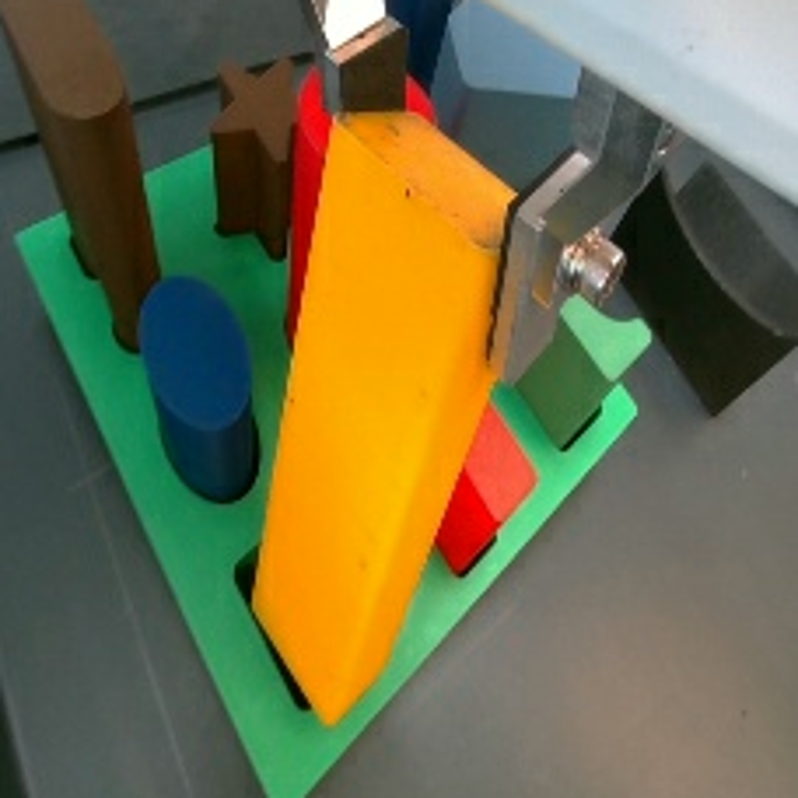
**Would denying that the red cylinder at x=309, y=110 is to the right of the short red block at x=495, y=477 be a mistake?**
no

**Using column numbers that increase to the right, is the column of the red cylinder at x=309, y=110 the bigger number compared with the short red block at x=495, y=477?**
no

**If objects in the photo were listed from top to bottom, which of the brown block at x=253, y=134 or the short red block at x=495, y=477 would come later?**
the short red block

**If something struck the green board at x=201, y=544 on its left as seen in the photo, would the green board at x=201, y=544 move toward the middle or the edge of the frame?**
the middle

